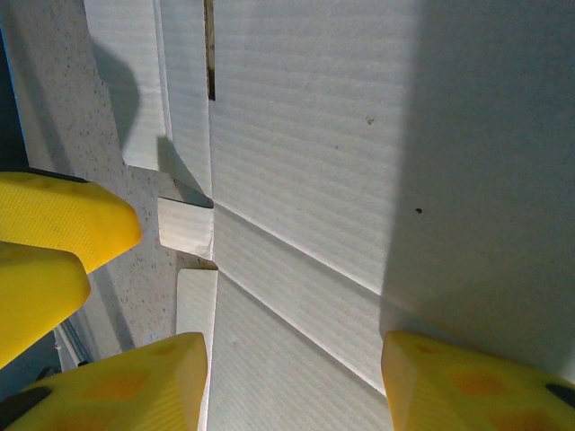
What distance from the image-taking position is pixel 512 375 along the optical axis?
0.066 metres

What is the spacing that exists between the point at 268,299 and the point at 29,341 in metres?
0.073

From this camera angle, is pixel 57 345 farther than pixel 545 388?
Yes

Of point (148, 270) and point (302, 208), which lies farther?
point (148, 270)

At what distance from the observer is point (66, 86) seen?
26.3cm

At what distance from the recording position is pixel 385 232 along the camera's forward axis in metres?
0.089

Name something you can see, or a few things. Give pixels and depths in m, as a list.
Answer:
- creased panel (359,135): 0.088 m

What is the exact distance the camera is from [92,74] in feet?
0.713

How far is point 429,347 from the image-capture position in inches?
3.11

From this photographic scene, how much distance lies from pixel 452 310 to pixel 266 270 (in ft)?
0.220

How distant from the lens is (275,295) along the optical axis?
0.128 m

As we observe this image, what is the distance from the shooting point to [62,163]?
0.327m

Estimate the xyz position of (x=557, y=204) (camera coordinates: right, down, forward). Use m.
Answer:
(0.048, -0.003, 0.062)

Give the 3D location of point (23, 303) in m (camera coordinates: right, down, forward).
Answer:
(-0.065, 0.021, 0.085)

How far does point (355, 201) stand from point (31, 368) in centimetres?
77.5

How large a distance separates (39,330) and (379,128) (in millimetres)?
99

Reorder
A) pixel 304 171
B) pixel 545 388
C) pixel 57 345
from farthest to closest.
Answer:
pixel 57 345
pixel 304 171
pixel 545 388

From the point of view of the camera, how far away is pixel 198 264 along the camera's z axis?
0.169m
